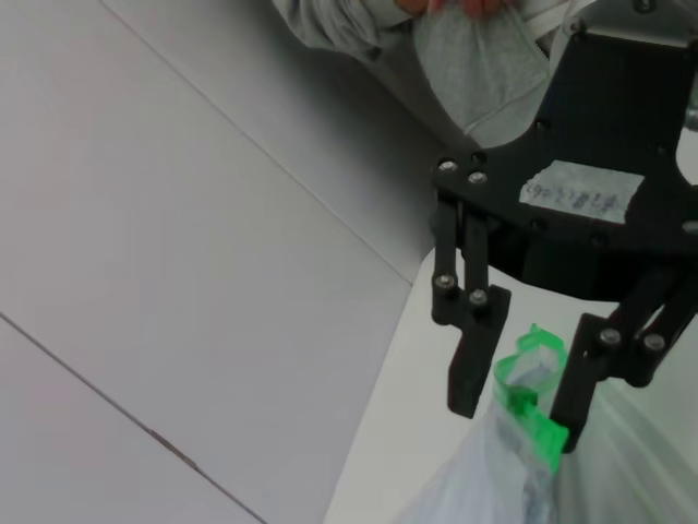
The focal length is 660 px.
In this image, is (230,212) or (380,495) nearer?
(380,495)

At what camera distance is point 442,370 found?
1.884 feet

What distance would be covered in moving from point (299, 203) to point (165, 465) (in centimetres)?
36.4

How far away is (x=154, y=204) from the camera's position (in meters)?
0.621

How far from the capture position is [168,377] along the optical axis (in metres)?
0.537

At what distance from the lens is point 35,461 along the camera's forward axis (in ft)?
1.434

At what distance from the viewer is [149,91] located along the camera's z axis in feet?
2.293

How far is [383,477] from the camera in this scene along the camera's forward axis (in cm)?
52.3

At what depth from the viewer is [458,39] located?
0.755 meters

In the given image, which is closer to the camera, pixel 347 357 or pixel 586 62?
pixel 586 62

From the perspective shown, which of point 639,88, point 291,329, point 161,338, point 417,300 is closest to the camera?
point 639,88

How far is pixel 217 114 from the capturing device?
75.6 cm

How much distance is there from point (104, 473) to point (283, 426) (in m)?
0.167

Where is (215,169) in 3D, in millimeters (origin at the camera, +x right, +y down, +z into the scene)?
(-134, -101, 705)

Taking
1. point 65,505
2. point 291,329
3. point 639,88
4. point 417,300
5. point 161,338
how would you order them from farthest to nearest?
point 417,300 → point 291,329 → point 161,338 → point 65,505 → point 639,88

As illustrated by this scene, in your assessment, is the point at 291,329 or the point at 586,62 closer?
the point at 586,62

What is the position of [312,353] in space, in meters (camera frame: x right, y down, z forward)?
(-0.029, 0.088, 0.659)

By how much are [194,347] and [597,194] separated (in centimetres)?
42.7

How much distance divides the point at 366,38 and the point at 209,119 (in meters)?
0.217

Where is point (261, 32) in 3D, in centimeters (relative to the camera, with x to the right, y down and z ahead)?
(-11.0, -31.8, 91.4)

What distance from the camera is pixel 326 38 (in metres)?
0.835

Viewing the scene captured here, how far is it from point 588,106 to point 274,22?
0.803m

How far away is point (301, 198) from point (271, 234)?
89 mm
